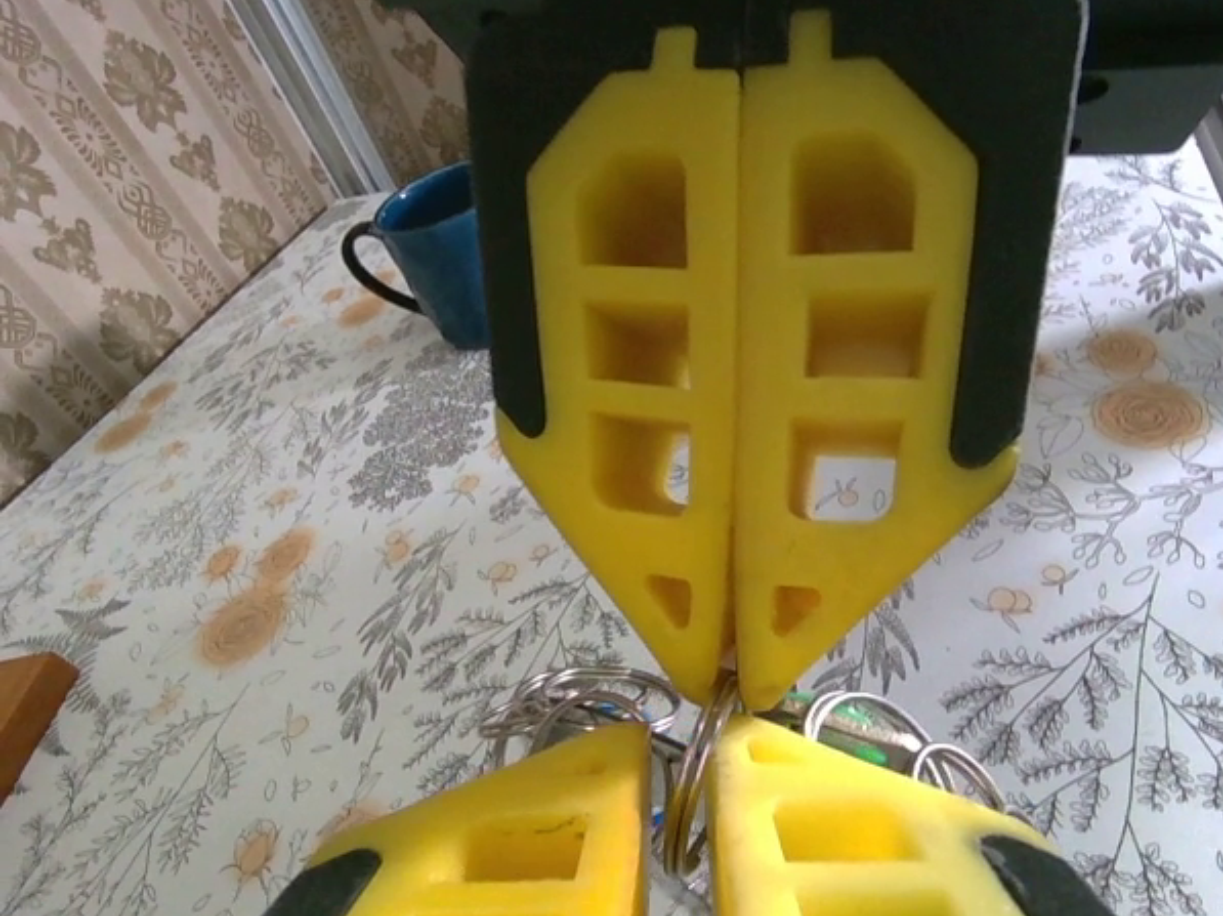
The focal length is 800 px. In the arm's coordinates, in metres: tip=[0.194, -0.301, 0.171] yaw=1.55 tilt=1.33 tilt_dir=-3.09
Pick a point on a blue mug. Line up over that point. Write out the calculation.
Blue mug: pixel (425, 248)
Where the gripper would land: (677, 756)
Gap right in the picture ≈ -0.158 m
Gap up in the picture ≈ 0.360 m
Picture right, in the arm's axes = (cos(yaw), sin(yaw)) = (cos(1.55), sin(1.55)) = (0.021, 1.000)
Picture up, in the arm's axes = (-sin(yaw), cos(yaw)) = (-1.000, 0.021)
Move = gap right × picture right + gap up × picture up = -0.158 × (0.021, 1.000) + 0.360 × (-1.000, 0.021) = (-0.363, -0.150) m
Goal = tip + move = (0.194, -0.301) + (-0.363, -0.150) = (-0.169, -0.451) m
Distance to move = √((-0.363)² + (-0.150)²) = 0.393 m
Already lined up (within 0.02 m)? 0.393 ≥ 0.02, so no
